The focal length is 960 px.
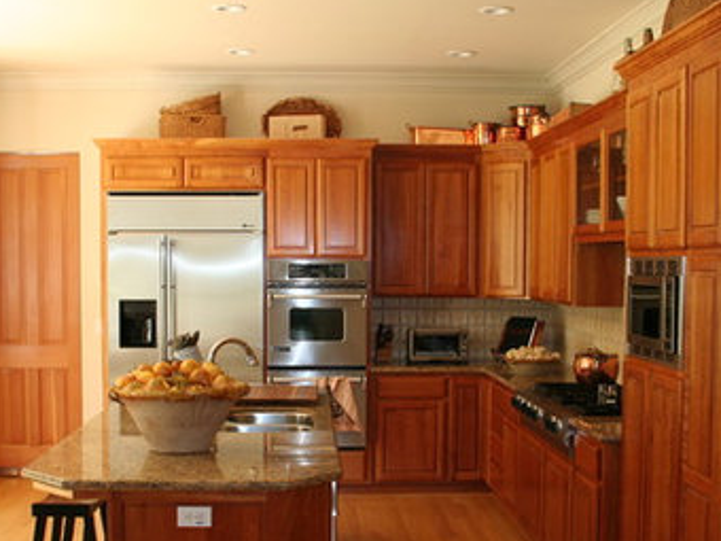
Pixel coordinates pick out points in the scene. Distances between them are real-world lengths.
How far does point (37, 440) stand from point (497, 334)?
342 cm

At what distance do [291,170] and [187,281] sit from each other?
3.28 ft

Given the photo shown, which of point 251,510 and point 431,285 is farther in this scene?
point 431,285

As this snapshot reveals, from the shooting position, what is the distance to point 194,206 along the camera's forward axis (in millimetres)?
6327

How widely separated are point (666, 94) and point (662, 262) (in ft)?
1.99

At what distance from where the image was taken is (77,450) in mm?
3407

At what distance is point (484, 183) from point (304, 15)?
1.91m

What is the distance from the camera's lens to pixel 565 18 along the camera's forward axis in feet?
17.5

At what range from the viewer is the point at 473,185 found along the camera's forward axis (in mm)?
6638

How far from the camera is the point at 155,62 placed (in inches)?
257

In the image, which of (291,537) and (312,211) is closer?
(291,537)

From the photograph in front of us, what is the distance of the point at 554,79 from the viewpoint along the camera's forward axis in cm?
682

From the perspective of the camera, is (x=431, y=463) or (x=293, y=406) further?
(x=431, y=463)

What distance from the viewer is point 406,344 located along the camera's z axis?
22.8ft

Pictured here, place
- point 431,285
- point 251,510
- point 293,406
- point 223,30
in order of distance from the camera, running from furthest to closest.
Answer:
point 431,285 → point 223,30 → point 293,406 → point 251,510

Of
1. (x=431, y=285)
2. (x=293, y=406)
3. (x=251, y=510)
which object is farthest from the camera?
(x=431, y=285)

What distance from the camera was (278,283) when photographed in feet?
20.9

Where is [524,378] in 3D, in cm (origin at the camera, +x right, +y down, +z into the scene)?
(103, 68, 598)

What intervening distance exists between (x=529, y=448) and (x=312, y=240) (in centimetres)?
209

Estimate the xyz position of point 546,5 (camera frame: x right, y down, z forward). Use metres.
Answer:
(0.96, -1.37, 5.07)

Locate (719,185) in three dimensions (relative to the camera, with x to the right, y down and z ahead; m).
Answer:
(1.13, -0.27, 3.05)

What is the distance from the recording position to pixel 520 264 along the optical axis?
6.44 meters

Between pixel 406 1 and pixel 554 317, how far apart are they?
2752 millimetres
